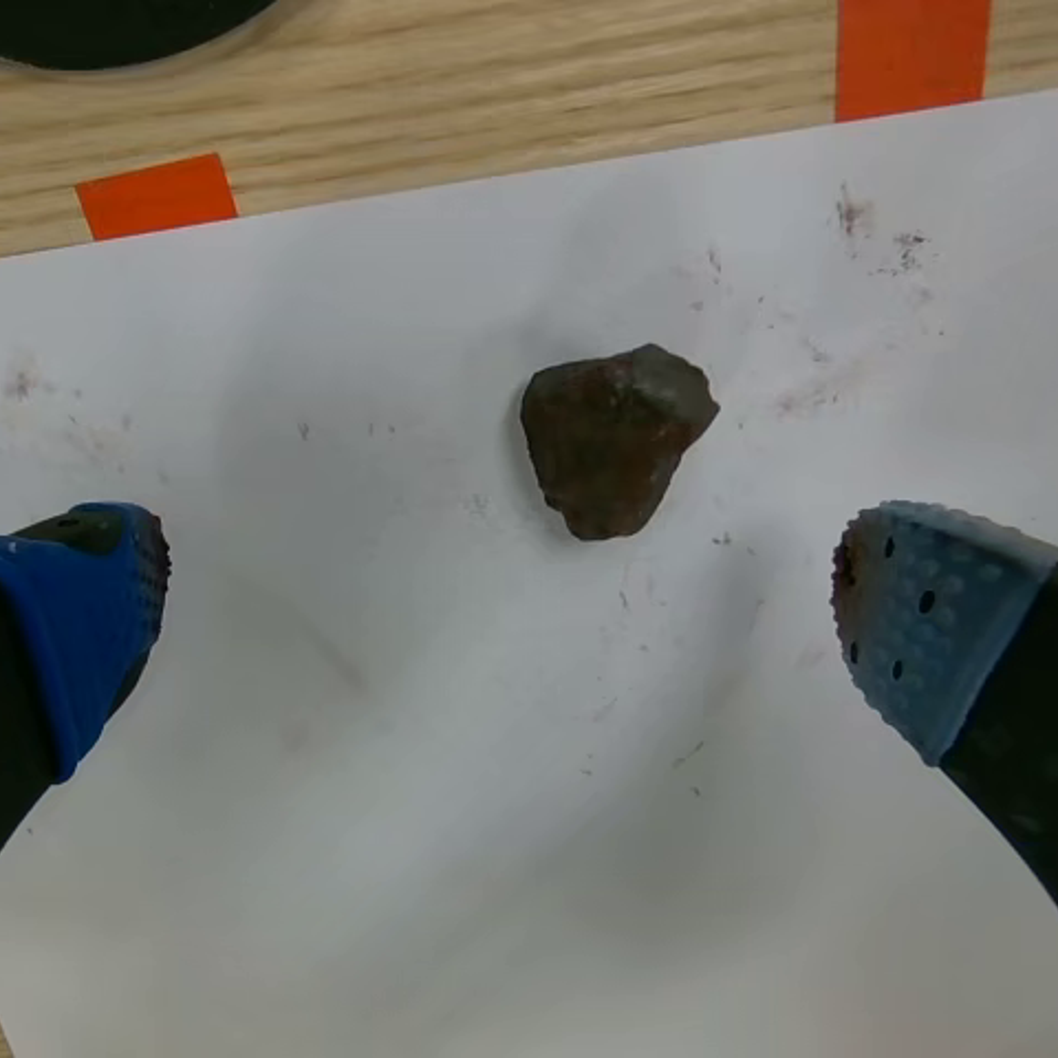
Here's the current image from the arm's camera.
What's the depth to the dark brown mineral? Approximately 11.5 centimetres.
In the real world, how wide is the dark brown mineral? Approximately 2.6 centimetres.
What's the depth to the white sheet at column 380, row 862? Approximately 16.0 centimetres.
